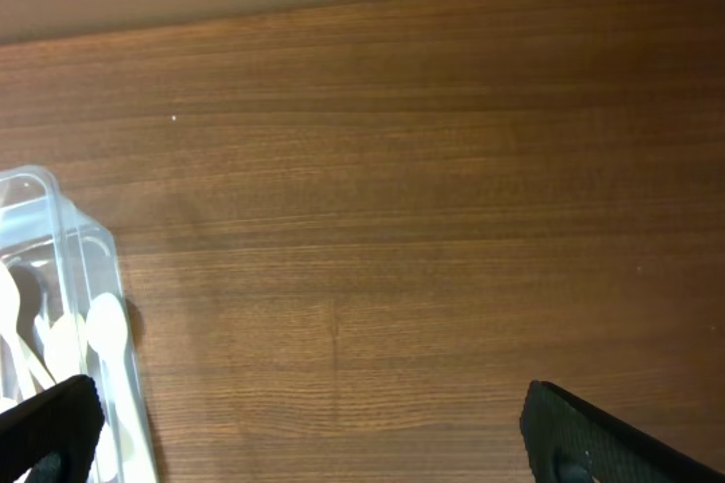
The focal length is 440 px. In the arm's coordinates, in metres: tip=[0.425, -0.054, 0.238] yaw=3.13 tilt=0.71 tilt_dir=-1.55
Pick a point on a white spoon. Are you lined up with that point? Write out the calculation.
White spoon: pixel (106, 317)
Spot straight below the gripper: (317, 374)
Error right in the picture ≈ -0.172 m
Error up in the picture ≈ 0.041 m
Picture right, in the arm's axes = (cos(yaw), sin(yaw)) = (cos(3.13), sin(3.13)) = (-1.000, 0.012)
Picture up, in the arm's axes = (-sin(yaw), cos(yaw)) = (-0.012, -1.000)
Move = error right × picture right + error up × picture up = -0.172 × (-1.000, 0.012) + 0.041 × (-0.012, -1.000) = (0.172, -0.043) m
New position = tip + move = (0.425, -0.054) + (0.172, -0.043) = (0.597, -0.097) m
Distance to move = √(0.172² + (-0.043)²) = 0.177 m
Lined up (within 0.02 m)? 0.177 ≥ 0.02, so no
